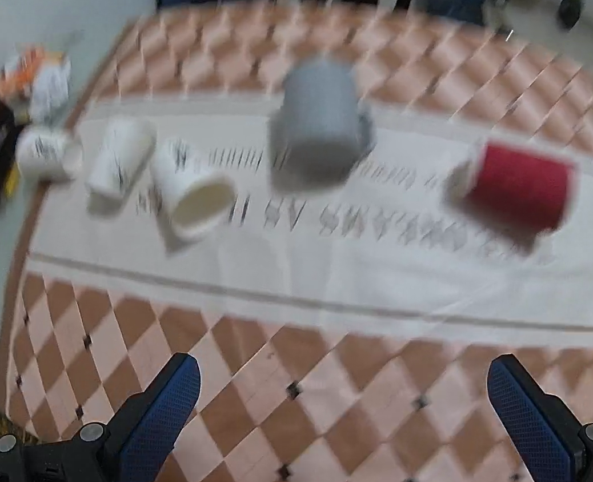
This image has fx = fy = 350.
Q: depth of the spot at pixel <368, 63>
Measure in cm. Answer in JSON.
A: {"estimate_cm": 34.7}
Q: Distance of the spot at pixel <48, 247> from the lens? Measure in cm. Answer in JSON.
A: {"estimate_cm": 30.0}
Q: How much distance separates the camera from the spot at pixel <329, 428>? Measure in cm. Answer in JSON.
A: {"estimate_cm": 23.3}
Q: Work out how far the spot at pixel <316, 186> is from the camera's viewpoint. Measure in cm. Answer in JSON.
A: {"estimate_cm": 29.8}
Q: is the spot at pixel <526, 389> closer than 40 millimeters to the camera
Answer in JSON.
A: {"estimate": false}
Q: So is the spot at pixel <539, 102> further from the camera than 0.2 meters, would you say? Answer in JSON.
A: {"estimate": true}
